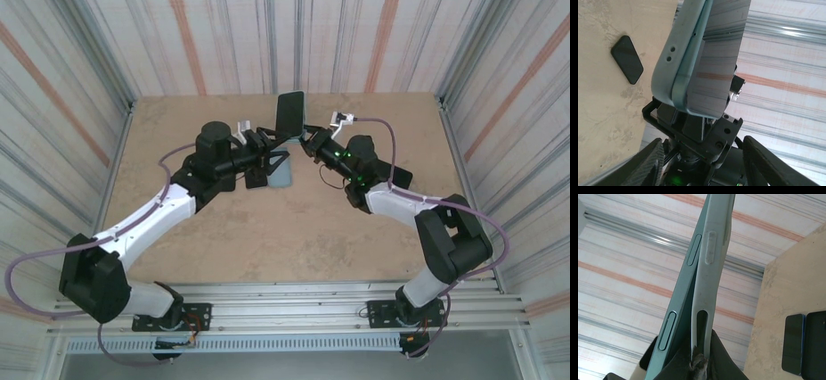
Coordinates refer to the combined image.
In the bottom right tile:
depth reading for the black slab at x=816, y=345:
33 centimetres.
depth reading for the blue-edged slab at x=794, y=343:
38 centimetres.
depth reading for the spot at pixel x=773, y=272:
65 centimetres.
